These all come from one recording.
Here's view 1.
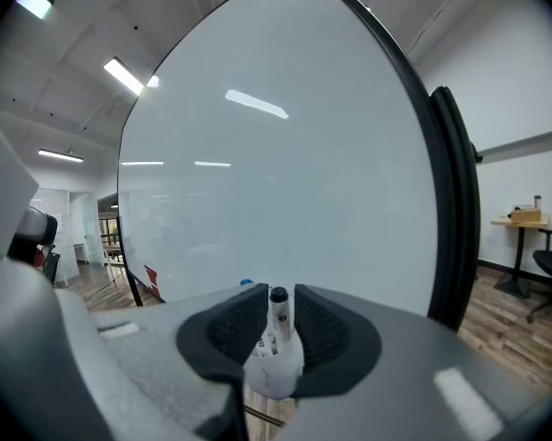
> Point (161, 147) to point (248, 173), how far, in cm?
29.1 centimetres.
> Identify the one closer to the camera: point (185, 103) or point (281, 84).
Point (281, 84).
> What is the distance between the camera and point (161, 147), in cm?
28.2 centimetres.
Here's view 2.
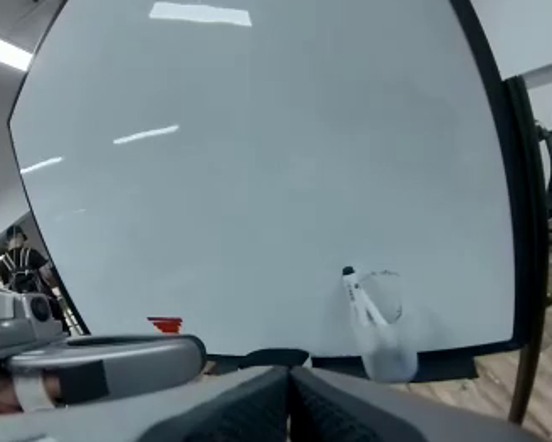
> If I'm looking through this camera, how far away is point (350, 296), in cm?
30.7 centimetres.
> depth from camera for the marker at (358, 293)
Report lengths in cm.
30.2 centimetres.
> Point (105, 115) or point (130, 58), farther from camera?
Point (105, 115).
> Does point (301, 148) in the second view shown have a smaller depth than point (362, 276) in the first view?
No.
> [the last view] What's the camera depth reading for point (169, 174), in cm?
40.1 centimetres.
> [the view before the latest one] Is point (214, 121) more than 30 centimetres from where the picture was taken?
No.
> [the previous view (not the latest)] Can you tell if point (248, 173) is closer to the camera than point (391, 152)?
No.
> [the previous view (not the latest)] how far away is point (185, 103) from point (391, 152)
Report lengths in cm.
36.3 centimetres.
